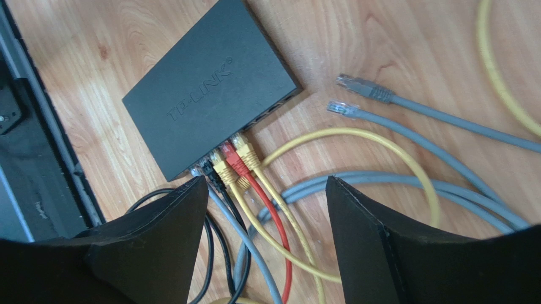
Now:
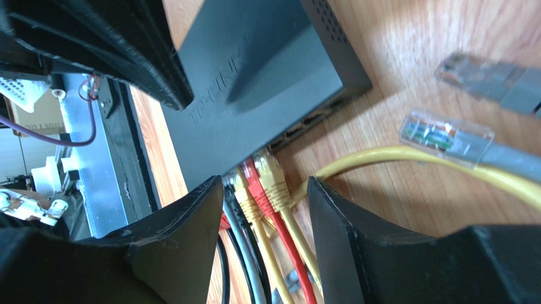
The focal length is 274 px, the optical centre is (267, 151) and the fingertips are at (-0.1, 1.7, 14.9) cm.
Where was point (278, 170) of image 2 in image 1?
[248, 143]
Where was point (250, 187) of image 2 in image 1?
[227, 159]
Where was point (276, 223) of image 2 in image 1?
[249, 179]
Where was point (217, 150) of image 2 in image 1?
[200, 136]
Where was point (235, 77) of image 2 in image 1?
[217, 84]
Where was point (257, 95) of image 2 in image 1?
[238, 94]
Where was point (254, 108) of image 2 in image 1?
[235, 103]
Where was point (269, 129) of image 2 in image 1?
[247, 116]
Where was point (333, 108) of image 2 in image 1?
[285, 101]
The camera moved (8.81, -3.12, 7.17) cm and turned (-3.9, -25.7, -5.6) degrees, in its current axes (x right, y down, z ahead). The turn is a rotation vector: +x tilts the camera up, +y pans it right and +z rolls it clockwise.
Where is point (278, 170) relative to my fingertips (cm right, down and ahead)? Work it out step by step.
In image 1: (248, 143)
Lens distortion: small
With the camera's turn undone = (248, 143) rotated by (3.9, 25.7, 5.6) degrees = (378, 127)
Disparity in x = 378 - 278 = 100 px
Pixels from centre = 378 - 267 = 111 px
Depth = (focal length · move right - pixels from centre · move ahead) / disparity = (274 · 8.81 - 111 · 7.17) / 100 = (2413.94 - 795.87) / 100 = 1618.07 / 100 = 16.2 cm
Right of the camera = (x - centre x) · depth / focal length = (278 - 267) · 16.2 / 274 = 0.7 cm
Down from the camera = (y - centre y) · depth / focal length = (170 - 151) · 16.2 / 274 = 1.1 cm
Offset = (right, down, depth) - fingertips = (0.7, 1.1, 16.2) - (-0.1, 1.7, 14.9) = (0.8, -0.6, 1.3) cm
Between the fingers? maybe
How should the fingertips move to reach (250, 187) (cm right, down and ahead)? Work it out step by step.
In image 1: (227, 159)
Lens distortion: small
With the camera's turn undone = (227, 159) rotated by (3.9, 25.7, 5.6) degrees = (353, 142)
Disparity in x = 353 - 250 = 103 px
Pixels from centre = 353 - 267 = 86 px
Depth = (focal length · move right - pixels from centre · move ahead) / disparity = (274 · 8.81 - 86 · 7.17) / 103 = (2413.94 - 616.62) / 103 = 1797.32 / 103 = 17.4 cm
Right of the camera = (x - centre x) · depth / focal length = (250 - 267) · 17.4 / 274 = -1.1 cm
Down from the camera = (y - centre y) · depth / focal length = (187 - 151) · 17.4 / 274 = 2.3 cm
Offset = (right, down, depth) - fingertips = (-1.1, 2.3, 17.4) - (-0.1, 1.7, 14.9) = (-1.0, 0.6, 2.5) cm
Between the fingers? no
